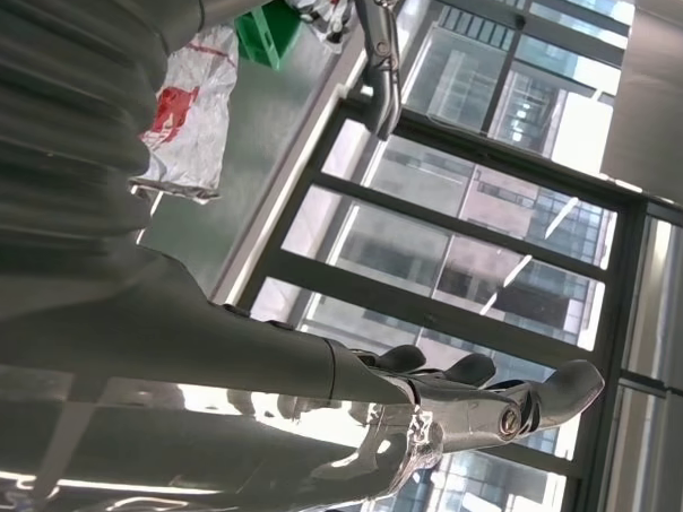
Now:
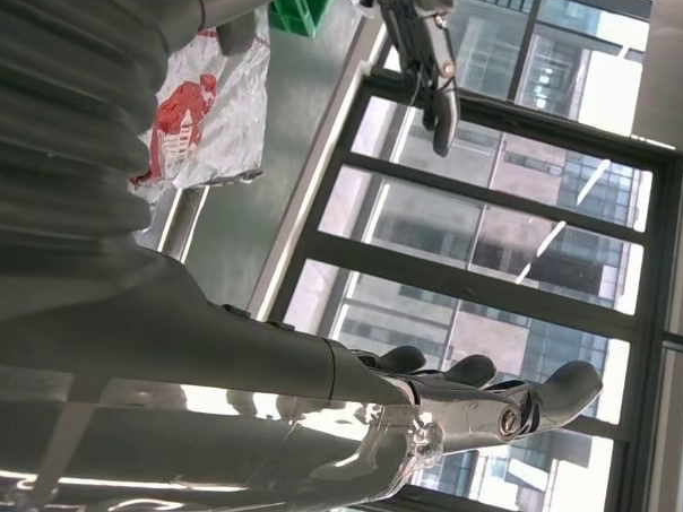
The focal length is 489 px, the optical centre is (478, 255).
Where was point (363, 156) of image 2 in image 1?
[334, 177]
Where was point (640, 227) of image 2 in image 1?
[604, 265]
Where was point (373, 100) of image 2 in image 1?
[348, 122]
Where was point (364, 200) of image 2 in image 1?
[332, 221]
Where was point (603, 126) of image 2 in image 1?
[571, 165]
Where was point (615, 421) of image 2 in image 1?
[570, 457]
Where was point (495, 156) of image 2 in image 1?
[467, 185]
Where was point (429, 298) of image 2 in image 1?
[393, 324]
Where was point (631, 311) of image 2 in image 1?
[591, 347]
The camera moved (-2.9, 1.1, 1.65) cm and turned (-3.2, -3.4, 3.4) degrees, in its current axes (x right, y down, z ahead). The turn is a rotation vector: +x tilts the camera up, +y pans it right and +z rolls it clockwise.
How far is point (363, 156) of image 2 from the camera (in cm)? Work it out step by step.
In image 1: (334, 177)
Lens distortion: small
With the camera's turn undone = (334, 177) rotated by (3.2, 3.4, -3.4) degrees = (359, 158)
Parallax in x = 359 - 363 = -4 px, too small to triangulate
Estimated depth ≈ 281.1 cm
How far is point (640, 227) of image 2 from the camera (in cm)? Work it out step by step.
In image 1: (604, 265)
Lens distortion: small
With the camera's turn undone = (604, 265) rotated by (3.2, 3.4, -3.4) degrees = (635, 229)
Parallax in x = 635 - 640 = -5 px, too small to triangulate
Estimated depth ≈ 278.4 cm
